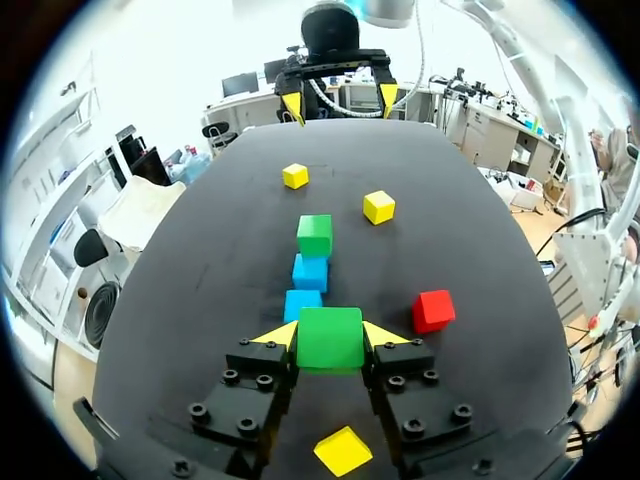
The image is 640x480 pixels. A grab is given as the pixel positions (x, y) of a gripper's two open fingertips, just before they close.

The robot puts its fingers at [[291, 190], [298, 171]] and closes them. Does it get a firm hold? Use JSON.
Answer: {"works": true}

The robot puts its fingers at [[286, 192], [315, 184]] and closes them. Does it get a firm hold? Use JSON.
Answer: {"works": false, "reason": "misses"}

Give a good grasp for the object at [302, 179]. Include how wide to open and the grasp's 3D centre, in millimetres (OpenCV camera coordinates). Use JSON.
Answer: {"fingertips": [[284, 186], [312, 179]], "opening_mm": 50, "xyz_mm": [-54, -106, 348]}

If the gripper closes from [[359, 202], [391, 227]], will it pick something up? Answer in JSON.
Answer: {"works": true}

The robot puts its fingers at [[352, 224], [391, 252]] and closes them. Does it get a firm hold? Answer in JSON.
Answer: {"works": false, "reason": "misses"}

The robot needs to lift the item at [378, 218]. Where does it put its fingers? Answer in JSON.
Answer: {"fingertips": [[350, 209], [405, 217]]}

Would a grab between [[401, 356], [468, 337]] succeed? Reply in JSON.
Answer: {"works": false, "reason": "misses"}

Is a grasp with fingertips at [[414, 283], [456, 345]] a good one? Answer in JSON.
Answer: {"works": true}

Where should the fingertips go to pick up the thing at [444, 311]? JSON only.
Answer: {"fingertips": [[398, 317], [456, 314]]}

